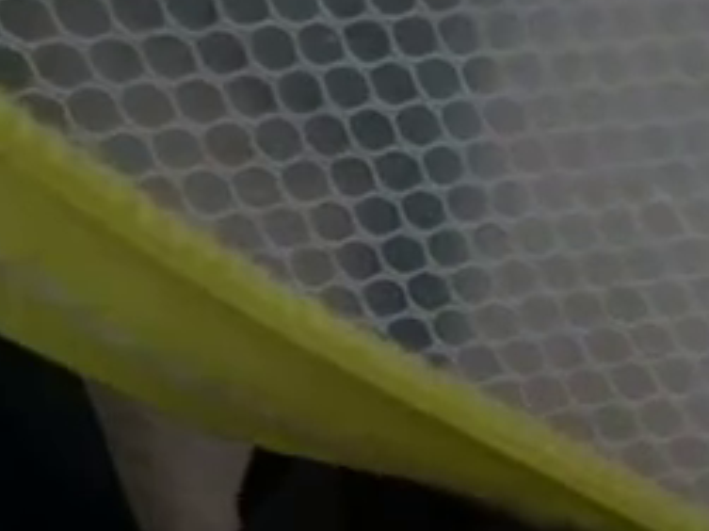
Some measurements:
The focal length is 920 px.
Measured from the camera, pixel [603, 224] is 121 millimetres away.
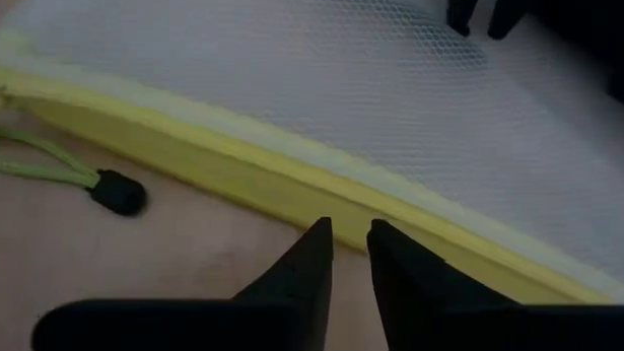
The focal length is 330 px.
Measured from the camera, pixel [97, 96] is 121 millimetres away.
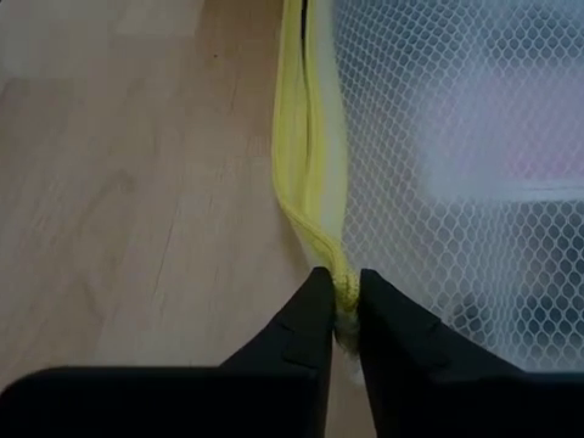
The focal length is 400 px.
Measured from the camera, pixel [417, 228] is 139 millimetres away.
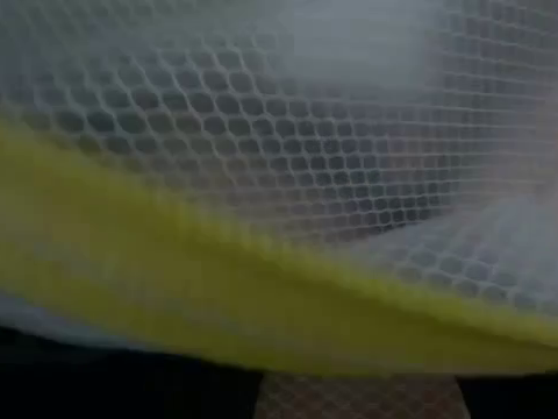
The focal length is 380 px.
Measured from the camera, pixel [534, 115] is 108 millimetres away.
